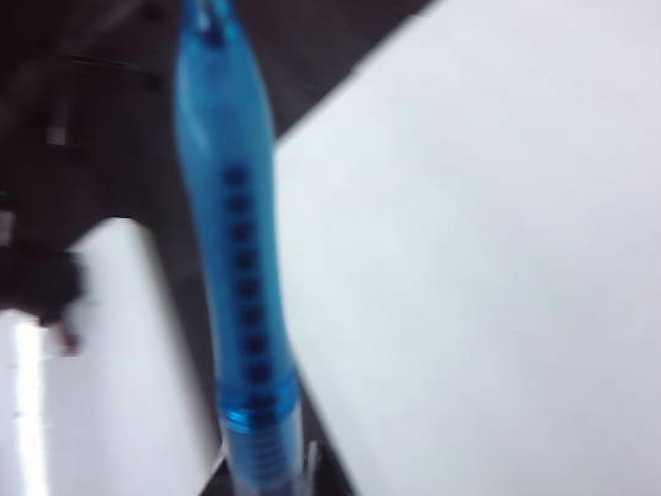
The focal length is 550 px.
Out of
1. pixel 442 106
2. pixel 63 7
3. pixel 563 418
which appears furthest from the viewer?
pixel 63 7

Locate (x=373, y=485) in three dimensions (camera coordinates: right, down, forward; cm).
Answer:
(3.0, 16.6, 39.2)

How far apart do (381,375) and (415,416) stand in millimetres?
40

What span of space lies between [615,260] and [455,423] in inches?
6.03

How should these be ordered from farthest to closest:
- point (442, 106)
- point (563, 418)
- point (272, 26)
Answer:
point (272, 26) → point (442, 106) → point (563, 418)

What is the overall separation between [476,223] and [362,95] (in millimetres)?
195

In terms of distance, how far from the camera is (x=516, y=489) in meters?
0.35

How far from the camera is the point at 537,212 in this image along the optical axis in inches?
16.23

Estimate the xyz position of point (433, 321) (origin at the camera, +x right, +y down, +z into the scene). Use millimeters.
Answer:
(78, 55, 417)

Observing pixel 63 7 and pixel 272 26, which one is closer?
pixel 63 7

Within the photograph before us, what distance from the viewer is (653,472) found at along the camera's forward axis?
1.032 ft

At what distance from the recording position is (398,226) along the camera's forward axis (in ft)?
1.53

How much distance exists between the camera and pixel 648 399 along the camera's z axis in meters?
0.33

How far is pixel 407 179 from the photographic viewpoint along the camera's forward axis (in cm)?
48.2

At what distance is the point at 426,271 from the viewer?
0.44 meters

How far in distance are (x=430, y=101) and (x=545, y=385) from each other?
0.27m

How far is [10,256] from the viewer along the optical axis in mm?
415

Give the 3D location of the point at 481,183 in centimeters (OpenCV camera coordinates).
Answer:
(12.2, -5.2, 44.6)

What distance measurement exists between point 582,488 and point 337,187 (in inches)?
12.12

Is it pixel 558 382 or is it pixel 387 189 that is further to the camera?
pixel 387 189

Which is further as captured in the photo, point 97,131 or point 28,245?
point 97,131

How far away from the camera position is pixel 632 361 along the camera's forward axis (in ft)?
1.12

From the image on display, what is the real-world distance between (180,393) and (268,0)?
168.1cm
